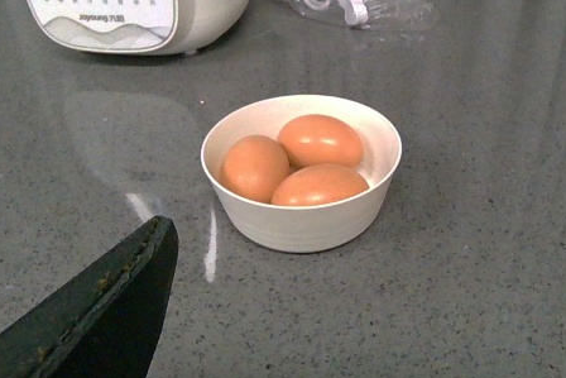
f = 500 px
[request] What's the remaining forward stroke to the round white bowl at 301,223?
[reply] 4.9 inches
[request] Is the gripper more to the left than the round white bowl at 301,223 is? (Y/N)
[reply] N
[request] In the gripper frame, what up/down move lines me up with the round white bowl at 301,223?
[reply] down 4.4 inches
